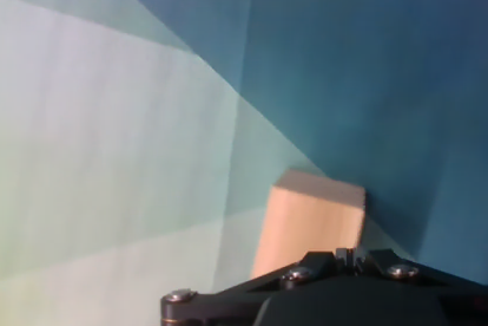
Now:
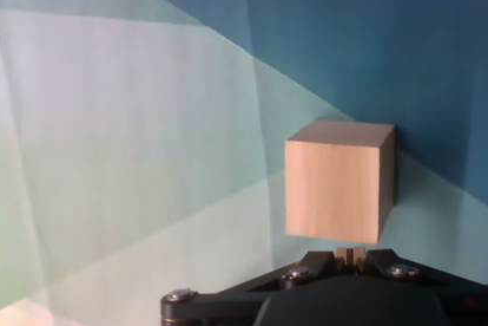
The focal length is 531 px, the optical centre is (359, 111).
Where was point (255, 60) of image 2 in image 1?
[240, 99]
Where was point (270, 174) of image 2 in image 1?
[229, 214]
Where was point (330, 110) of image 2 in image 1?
[305, 162]
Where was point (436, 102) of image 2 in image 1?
[407, 173]
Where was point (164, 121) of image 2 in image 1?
[124, 139]
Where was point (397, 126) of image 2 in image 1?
[367, 189]
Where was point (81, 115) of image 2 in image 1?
[27, 115]
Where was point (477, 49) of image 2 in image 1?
[453, 133]
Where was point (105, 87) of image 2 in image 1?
[64, 92]
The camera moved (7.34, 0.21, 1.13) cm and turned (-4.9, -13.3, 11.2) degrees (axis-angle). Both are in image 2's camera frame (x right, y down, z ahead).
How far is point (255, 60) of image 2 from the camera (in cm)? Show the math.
Same point in image 1: (240, 99)
Lens distortion: small
Without the rotation = (240, 99) rotated by (4.9, 13.3, -11.2) degrees = (360, 65)
Shift in x = 360 - 255 = 105 px
Pixels from centre = 360 - 359 = 1 px
Depth = (focal length * move right - pixels from centre * move ahead) / shift = (531 * 7.34 - 1 * 1.13) / 105 = (3897.54 - 1.13) / 105 = 3896.41 / 105 = 37.1 cm
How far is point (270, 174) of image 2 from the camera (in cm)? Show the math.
Same point in image 1: (229, 214)
Lens distortion: small
Without the rotation = (229, 214) rotated by (4.9, 13.3, -11.2) degrees = (372, 176)
Shift in x = 372 - 270 = 102 px
Pixels from centre = 372 - 359 = 13 px
Depth = (focal length * move right - pixels from centre * move ahead) / shift = (531 * 7.34 - 13 * 1.13) / 102 = (3897.54 - 14.69) / 102 = 3882.85 / 102 = 38.1 cm
